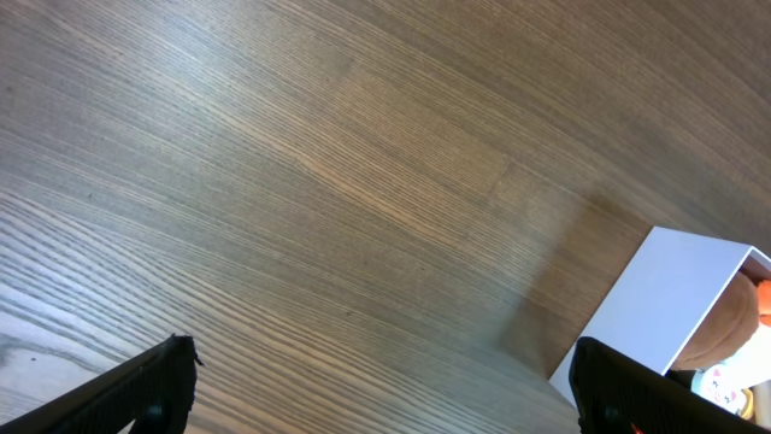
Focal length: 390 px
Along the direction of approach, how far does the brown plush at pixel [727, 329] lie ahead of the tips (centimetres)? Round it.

17 centimetres along the approach axis.

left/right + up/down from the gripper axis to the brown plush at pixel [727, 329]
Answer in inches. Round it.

Go 11 inches right and 6 inches down.

